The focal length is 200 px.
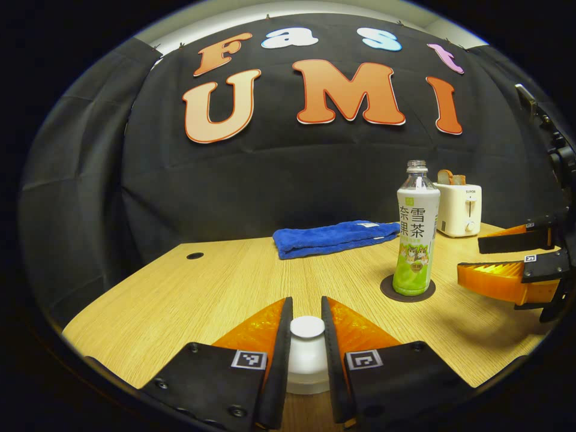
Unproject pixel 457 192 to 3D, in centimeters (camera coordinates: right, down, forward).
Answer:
(45.8, -7.5, 36.9)

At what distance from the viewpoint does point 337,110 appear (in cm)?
54.2

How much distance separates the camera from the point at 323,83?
0.510 meters

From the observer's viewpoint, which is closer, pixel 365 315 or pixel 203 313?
pixel 365 315

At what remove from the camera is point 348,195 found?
0.624 meters

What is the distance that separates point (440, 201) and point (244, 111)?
729mm

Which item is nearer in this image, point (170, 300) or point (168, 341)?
point (168, 341)

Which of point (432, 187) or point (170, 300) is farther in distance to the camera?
point (170, 300)

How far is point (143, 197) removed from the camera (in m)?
0.633

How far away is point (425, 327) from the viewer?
0.159m

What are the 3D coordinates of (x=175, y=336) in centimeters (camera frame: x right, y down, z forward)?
(-17.1, 19.7, 19.2)

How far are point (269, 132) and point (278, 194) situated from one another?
24.1cm

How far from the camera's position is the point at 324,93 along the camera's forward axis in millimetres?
523

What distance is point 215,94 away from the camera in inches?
22.20

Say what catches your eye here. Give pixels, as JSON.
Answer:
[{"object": "water bottle", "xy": [416, 239]}]

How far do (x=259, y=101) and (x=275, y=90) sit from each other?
72 mm

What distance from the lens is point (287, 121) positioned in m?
0.572

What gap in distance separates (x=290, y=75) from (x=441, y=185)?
660 mm
